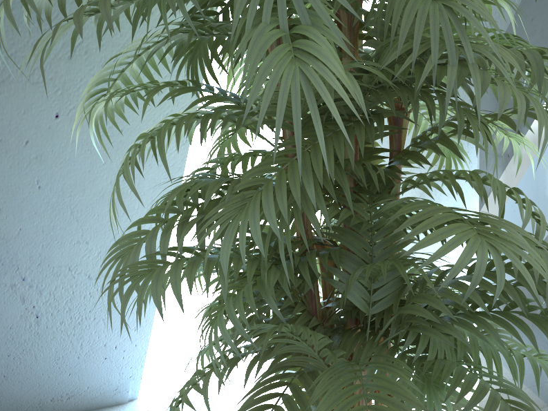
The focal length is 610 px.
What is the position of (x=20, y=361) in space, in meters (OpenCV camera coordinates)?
(-0.96, 0.59, 2.35)

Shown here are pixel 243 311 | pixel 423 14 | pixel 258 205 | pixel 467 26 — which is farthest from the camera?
pixel 467 26

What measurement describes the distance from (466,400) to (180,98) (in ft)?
4.13

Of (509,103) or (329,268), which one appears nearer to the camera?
(329,268)

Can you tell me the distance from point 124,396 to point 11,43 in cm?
175

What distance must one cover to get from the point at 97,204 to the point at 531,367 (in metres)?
1.61

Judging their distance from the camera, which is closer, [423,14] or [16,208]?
[423,14]

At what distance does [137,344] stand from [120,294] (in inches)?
70.3

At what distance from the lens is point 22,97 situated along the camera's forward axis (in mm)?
1657

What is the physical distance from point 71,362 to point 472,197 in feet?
5.63

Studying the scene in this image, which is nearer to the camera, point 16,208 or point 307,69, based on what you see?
point 307,69

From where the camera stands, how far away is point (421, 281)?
3.05 ft

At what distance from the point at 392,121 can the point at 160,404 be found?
2.16 metres

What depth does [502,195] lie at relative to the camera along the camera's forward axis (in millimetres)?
909

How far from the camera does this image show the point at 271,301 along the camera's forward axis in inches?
35.7

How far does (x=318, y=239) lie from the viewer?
1012 mm

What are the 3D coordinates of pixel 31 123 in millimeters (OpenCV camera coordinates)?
(-669, -225, 1718)

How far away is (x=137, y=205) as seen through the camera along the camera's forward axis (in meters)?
2.06

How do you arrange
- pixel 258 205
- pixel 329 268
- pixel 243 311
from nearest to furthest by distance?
pixel 258 205 < pixel 243 311 < pixel 329 268

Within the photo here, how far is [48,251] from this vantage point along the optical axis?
2.04 meters

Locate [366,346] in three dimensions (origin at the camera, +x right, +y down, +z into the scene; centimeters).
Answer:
(14, 22, 95)

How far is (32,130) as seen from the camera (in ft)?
5.68

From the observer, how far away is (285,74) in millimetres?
633
